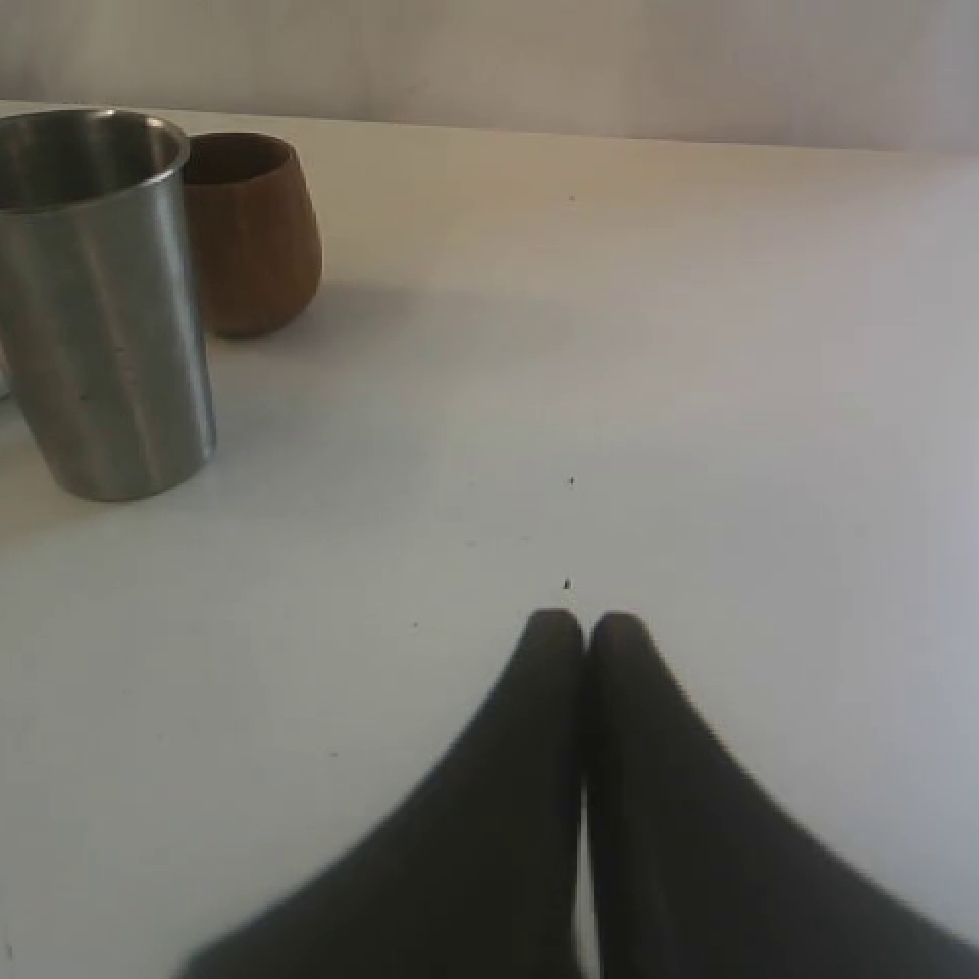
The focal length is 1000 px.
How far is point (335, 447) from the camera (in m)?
0.396
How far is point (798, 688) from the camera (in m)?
0.302
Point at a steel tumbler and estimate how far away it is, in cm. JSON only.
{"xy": [82, 306], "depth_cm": 31.3}
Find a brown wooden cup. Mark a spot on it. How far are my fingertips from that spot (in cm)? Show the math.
Where the fingertips would meet: at (587, 730), depth: about 12.0 cm
Brown wooden cup: at (253, 231), depth: about 42.4 cm
Forward = object depth - fingertip depth = 42.4 - 12.0 = 30.4 cm
Right of the fingertips: about -13.6 cm
Down from the fingertips: about -12.5 cm
Total distance = sqrt(forward^2 + right^2 + down^2) = sqrt(30.4^2 + (-13.6)^2 + (-12.5)^2) = 35.6 cm
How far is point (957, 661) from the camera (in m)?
0.313
